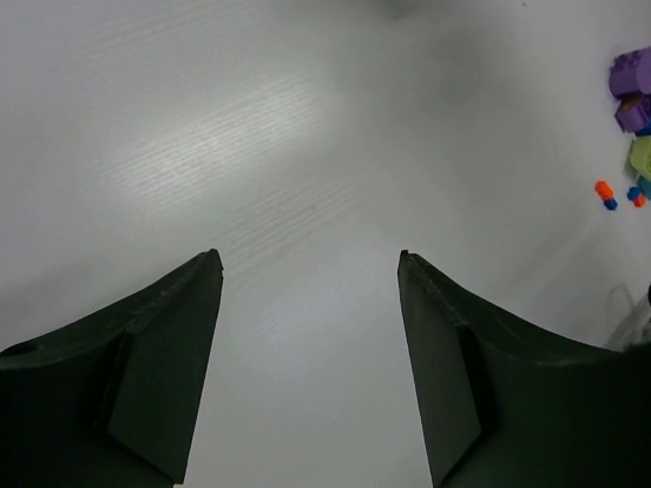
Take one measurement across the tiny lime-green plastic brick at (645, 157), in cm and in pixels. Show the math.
Actual size ≈ 4.9 cm
Endpoints: (643, 176), (649, 136)
Size in pixels = √((649 − 643)² + (176 − 136)²) = 40 px
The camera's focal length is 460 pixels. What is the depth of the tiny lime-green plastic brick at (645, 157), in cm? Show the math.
Depth = focal length × actual size ÷ size in pixels = 460 × 4.9 ÷ 40 = 56.4 cm
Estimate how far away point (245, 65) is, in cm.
32.1
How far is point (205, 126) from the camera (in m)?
0.307
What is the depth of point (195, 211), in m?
0.302
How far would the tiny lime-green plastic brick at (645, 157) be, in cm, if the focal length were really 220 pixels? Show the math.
Depth = focal length × actual size ÷ size in pixels = 220 × 4.9 ÷ 40 = 26.9 cm
